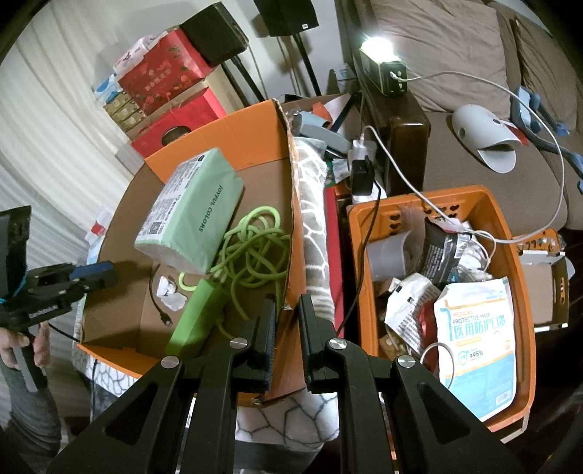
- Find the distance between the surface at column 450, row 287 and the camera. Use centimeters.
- That's 20.1 centimeters.
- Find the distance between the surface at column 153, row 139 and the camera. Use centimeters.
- That's 59.5 centimeters.
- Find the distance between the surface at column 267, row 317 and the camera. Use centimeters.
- That's 9.8 centimeters.
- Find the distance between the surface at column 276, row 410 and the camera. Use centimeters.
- That's 15.9 centimeters.
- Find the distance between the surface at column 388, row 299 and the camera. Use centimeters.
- That's 23.7 centimeters.
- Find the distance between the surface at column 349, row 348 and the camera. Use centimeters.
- That's 7.4 centimeters.
